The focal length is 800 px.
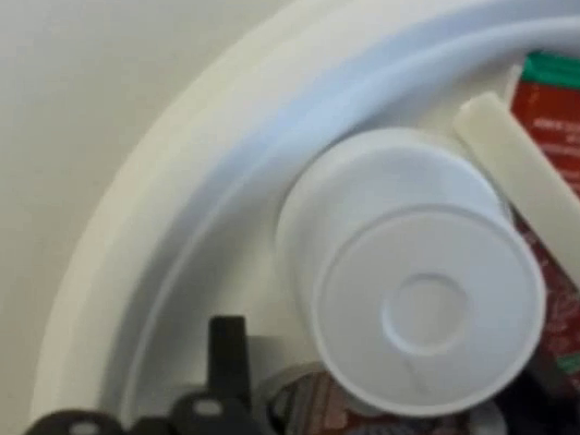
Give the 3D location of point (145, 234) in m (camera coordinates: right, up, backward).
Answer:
(-0.029, -0.003, -0.158)

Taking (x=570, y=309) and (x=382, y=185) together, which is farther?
(x=570, y=309)

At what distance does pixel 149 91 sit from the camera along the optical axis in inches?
6.66

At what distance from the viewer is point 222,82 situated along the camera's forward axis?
6.67 inches

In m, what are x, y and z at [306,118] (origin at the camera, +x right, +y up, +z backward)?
(0.003, 0.019, -0.159)

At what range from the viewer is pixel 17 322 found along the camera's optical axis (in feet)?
0.561

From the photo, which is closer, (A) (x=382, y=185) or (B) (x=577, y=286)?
(A) (x=382, y=185)

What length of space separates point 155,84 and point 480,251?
7.7 cm

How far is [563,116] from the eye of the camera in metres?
0.172

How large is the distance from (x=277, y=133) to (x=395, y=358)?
2.02 inches

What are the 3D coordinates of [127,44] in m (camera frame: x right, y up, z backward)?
(-0.034, 0.036, -0.167)

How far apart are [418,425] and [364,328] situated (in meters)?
0.029

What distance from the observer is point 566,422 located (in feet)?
0.424

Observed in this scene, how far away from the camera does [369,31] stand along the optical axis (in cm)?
16.1

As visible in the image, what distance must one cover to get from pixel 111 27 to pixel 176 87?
18 millimetres

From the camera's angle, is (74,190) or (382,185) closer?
(382,185)

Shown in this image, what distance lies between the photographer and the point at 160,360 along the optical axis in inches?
6.61

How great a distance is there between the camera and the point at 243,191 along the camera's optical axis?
16.1cm

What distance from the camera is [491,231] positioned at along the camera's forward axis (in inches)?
5.22

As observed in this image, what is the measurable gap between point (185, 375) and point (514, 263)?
0.075 metres

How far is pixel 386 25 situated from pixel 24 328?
9.9 centimetres
